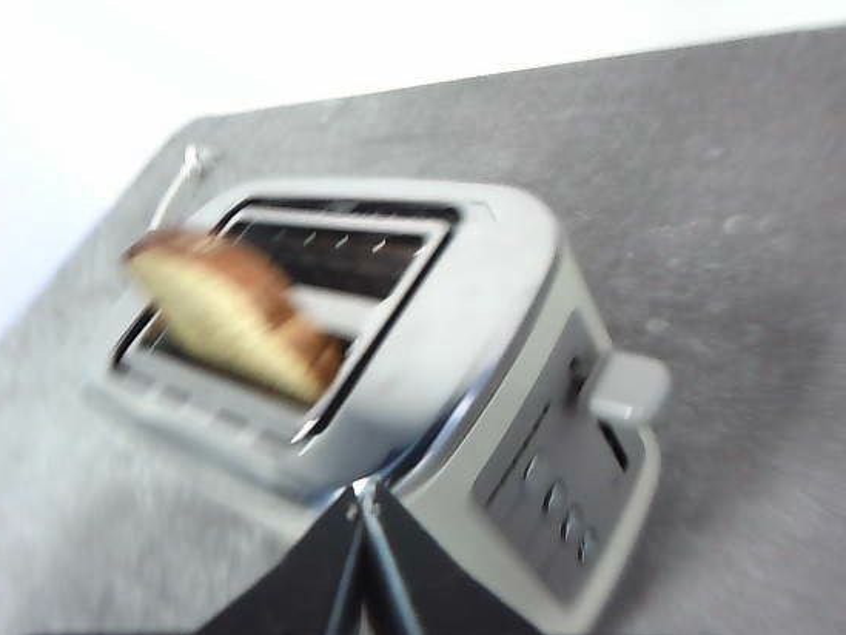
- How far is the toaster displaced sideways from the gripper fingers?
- right: 0.038 m
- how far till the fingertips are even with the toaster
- 0.101 m
